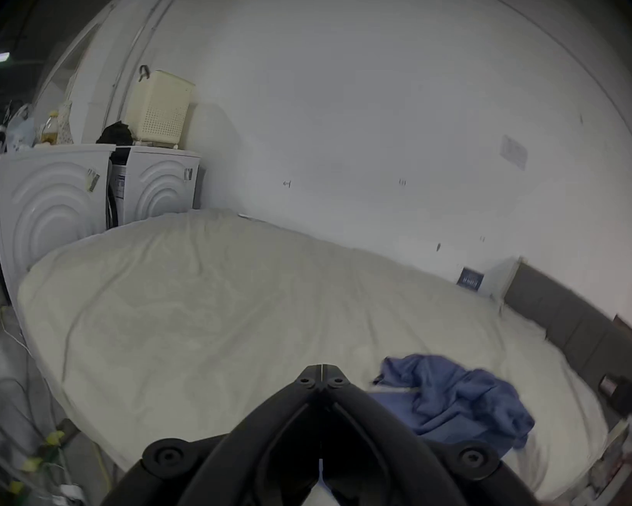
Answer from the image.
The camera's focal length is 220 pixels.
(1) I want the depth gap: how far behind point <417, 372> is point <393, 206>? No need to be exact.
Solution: Just about 830 millimetres.
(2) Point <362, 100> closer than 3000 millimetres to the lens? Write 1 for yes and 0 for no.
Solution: 1
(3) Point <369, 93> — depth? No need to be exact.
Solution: Close to 1043 millimetres.
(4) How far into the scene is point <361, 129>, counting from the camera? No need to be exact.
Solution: The camera is 1114 millimetres from point <361, 129>.
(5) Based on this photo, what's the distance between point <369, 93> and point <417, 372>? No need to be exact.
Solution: Roughly 1358 millimetres.
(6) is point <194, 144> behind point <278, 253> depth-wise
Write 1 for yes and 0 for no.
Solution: 1
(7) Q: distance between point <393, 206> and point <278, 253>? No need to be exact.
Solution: Estimated: 738 millimetres.
